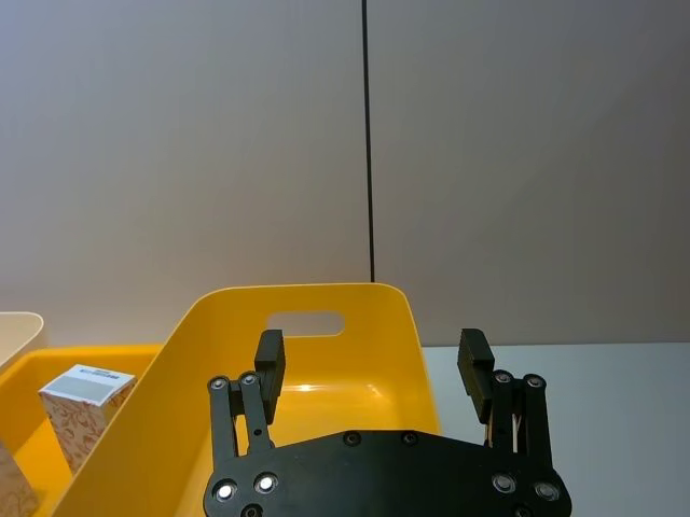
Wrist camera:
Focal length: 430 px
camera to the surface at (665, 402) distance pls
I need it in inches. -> 16.3 in.
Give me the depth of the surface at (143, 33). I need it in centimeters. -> 38.3 cm.
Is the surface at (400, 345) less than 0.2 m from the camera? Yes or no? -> No.
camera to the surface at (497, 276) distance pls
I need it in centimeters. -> 47.1 cm.
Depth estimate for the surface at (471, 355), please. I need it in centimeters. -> 15.9 cm.
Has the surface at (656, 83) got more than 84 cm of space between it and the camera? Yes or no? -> No.
